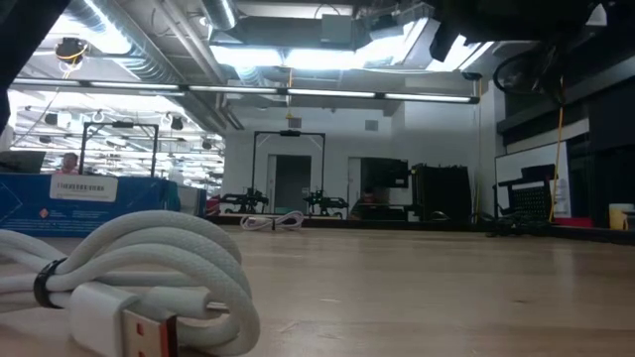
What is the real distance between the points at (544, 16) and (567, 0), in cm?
1.7
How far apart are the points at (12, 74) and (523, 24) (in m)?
0.534
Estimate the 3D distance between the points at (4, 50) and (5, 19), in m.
0.034
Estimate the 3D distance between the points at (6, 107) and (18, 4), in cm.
12.4
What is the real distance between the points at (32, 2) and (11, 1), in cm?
1.7
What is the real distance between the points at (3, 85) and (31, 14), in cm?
9.1
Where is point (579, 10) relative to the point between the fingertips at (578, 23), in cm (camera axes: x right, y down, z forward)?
-1.0, -0.3, -1.3
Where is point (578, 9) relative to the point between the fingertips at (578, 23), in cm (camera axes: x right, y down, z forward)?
-1.0, -0.4, -1.3
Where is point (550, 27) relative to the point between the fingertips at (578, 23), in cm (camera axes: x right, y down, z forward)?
-1.5, -0.2, 1.0
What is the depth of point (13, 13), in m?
0.341
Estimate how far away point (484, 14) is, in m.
0.274
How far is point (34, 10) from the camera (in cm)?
35.3
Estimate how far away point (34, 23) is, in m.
0.360
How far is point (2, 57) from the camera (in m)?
0.357
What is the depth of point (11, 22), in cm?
34.5
